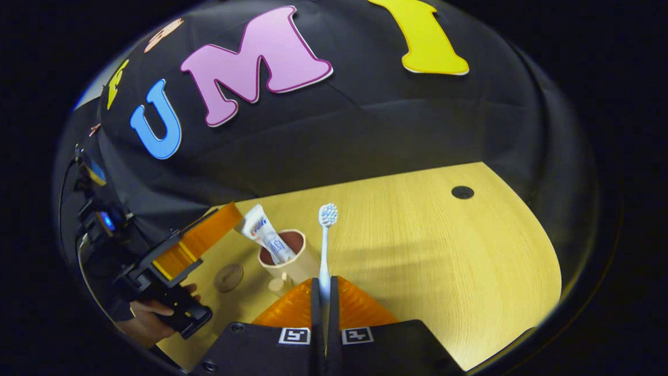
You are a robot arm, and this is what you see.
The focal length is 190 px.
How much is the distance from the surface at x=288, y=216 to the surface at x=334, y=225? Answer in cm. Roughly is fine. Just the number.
15

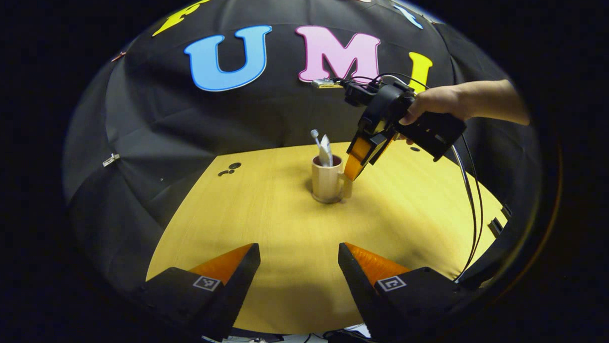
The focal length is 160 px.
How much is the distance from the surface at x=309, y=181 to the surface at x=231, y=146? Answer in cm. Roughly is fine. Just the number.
41

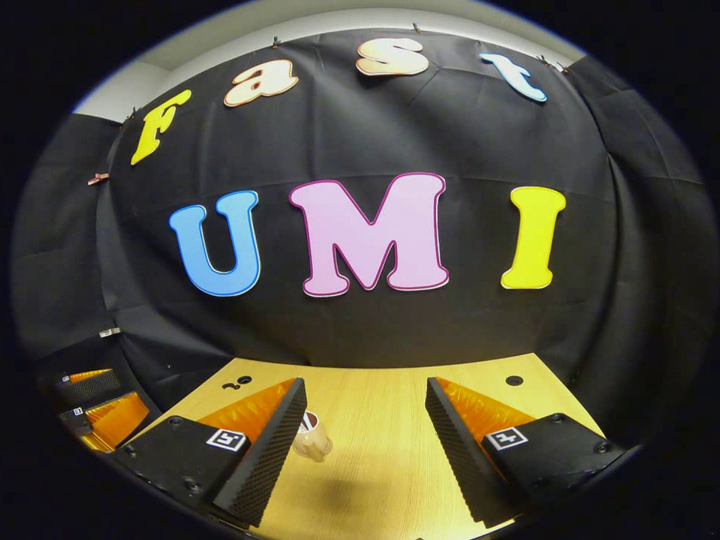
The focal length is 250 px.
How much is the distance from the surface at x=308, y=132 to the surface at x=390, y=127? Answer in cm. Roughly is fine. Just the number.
19

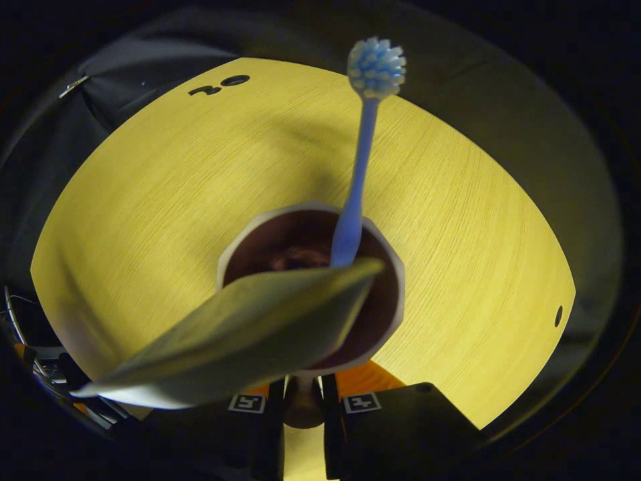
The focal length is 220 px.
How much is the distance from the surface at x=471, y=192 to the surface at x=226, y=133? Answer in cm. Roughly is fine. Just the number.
33

